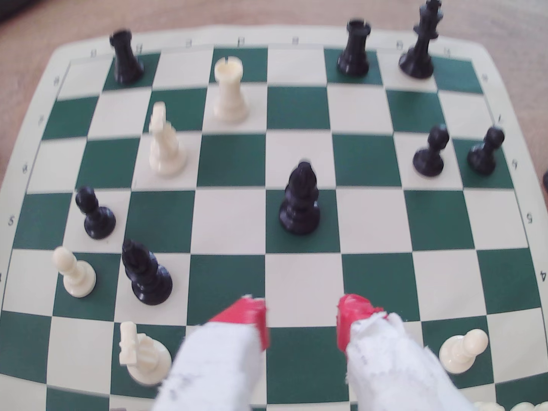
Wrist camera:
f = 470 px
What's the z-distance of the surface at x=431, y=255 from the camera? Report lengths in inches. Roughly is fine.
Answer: Around 9 in.
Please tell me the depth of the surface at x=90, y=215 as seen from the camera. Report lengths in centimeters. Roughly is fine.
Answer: Somewhere near 22 cm.
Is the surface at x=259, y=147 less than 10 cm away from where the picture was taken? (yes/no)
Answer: No
